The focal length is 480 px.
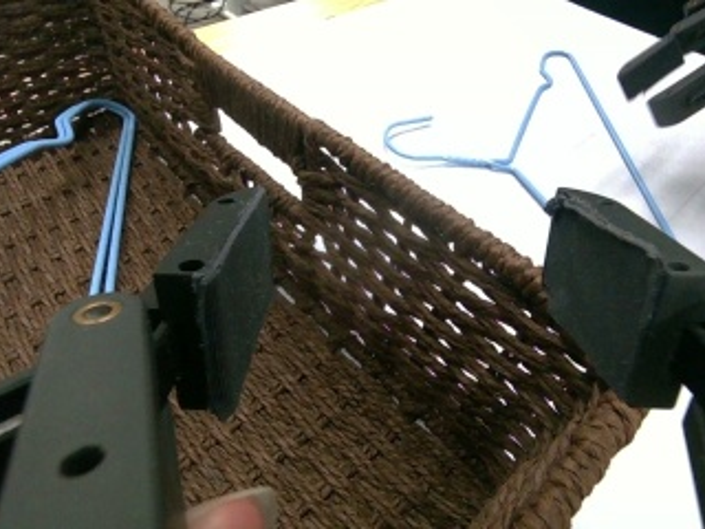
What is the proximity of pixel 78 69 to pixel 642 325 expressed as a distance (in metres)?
0.381

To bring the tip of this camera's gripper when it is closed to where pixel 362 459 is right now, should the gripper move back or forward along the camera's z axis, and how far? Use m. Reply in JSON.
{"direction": "forward", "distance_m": 0.106}

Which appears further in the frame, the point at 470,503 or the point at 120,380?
the point at 470,503

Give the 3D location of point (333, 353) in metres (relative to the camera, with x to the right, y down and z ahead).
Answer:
(-0.009, 0.046, 0.249)

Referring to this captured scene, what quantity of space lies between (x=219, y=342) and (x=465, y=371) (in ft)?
0.398

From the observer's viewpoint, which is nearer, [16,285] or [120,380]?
[120,380]

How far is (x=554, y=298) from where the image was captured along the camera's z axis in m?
0.109

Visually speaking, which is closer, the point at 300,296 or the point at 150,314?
the point at 150,314

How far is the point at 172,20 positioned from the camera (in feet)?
0.802

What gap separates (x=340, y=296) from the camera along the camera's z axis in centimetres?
22.4

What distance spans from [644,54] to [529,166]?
10.4cm

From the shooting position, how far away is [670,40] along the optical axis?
30.1 cm

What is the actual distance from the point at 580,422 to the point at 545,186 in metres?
0.268

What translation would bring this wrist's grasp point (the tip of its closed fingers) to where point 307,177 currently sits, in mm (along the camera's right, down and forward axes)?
(-29, -32, 96)

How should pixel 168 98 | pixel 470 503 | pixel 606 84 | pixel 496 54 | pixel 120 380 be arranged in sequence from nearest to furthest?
pixel 120 380
pixel 470 503
pixel 168 98
pixel 606 84
pixel 496 54

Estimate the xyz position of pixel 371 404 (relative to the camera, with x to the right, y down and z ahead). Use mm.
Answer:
(9, 67, 230)

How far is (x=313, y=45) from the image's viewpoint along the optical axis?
47.1cm

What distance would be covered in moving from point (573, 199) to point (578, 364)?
0.058m

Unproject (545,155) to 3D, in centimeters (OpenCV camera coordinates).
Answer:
(15.4, -8.7, 37.2)

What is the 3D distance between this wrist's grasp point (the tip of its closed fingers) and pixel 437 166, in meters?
0.263

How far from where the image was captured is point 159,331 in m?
0.079

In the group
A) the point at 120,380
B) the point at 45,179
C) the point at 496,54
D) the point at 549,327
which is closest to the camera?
the point at 120,380

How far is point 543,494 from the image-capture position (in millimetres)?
96

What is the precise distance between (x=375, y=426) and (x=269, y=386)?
0.055 meters

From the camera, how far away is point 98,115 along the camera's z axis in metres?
0.361

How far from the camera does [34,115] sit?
33.8 cm

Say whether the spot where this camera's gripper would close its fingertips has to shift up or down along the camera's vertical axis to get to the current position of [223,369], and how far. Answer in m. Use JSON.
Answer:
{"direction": "down", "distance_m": 0.023}
